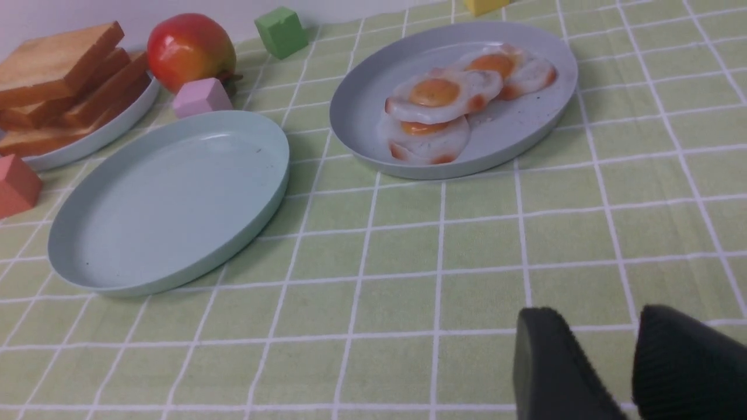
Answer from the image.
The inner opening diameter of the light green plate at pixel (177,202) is 181 mm.
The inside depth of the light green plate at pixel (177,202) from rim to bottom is 18 mm.
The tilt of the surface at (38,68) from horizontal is 1°.
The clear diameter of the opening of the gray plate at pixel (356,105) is 180 mm.
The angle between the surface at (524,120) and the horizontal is 1°.
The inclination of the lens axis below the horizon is 42°.
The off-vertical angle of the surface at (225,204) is 89°.
